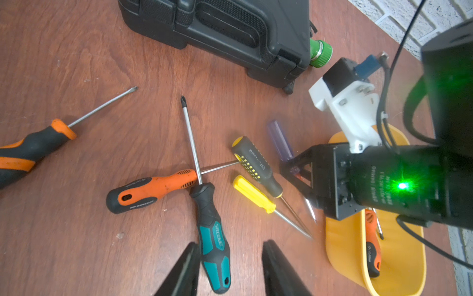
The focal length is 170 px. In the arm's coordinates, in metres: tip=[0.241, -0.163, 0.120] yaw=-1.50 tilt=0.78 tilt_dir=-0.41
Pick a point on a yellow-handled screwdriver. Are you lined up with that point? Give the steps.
Yellow-handled screwdriver: pixel (253, 193)
Spot straight below the gripper: (196, 219)
Offset right in the picture ≈ 0.073 m
Offset up in the picture ≈ 0.026 m
Picture right, in the arm's axes = (cos(yaw), sin(yaw)) = (cos(-1.50), sin(-1.50)) = (0.071, -0.997)
Picture up, in the arm's axes = (-sin(yaw), cos(yaw)) = (0.997, 0.071)
Move = offset right * picture right + offset up * picture up = 0.073 * (0.071, -0.997) + 0.026 * (0.997, 0.071) = (0.031, -0.071) m
Goal = tip + move = (0.241, -0.163) + (0.031, -0.071) = (0.272, -0.234) m
Distance to move = sqrt(0.031^2 + (-0.071)^2) = 0.077 m
Lined up (within 0.02 m)? 0.077 >= 0.02, so no
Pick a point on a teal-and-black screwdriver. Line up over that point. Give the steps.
Teal-and-black screwdriver: pixel (213, 238)
Spot straight below the gripper: (196, 219)
Offset right in the picture ≈ 0.016 m
Offset up in the picture ≈ -0.016 m
Picture right, in the arm's axes = (cos(yaw), sin(yaw)) = (cos(-1.50), sin(-1.50)) = (0.071, -0.997)
Picture up, in the arm's axes = (-sin(yaw), cos(yaw)) = (0.997, 0.071)
Move = offset right * picture right + offset up * picture up = 0.016 * (0.071, -0.997) + (-0.016) * (0.997, 0.071) = (-0.015, -0.017) m
Goal = tip + move = (0.241, -0.163) + (-0.015, -0.017) = (0.226, -0.180) m
Distance to move = sqrt((-0.015)^2 + (-0.017)^2) = 0.023 m
Already lined up (within 0.02 m)? 0.023 >= 0.02, so no
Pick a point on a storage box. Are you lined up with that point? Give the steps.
Storage box: pixel (343, 246)
Spot straight below the gripper: (196, 219)
Offset right in the picture ≈ 0.209 m
Offset up in the picture ≈ -0.045 m
Picture right, in the arm's axes = (cos(yaw), sin(yaw)) = (cos(-1.50), sin(-1.50)) = (0.071, -0.997)
Picture up, in the arm's axes = (-sin(yaw), cos(yaw)) = (0.997, 0.071)
Move = offset right * picture right + offset up * picture up = 0.209 * (0.071, -0.997) + (-0.045) * (0.997, 0.071) = (-0.030, -0.212) m
Goal = tip + move = (0.241, -0.163) + (-0.030, -0.212) = (0.211, -0.375) m
Distance to move = sqrt((-0.030)^2 + (-0.212)^2) = 0.214 m
Lined up (within 0.02 m)? 0.214 >= 0.02, so no
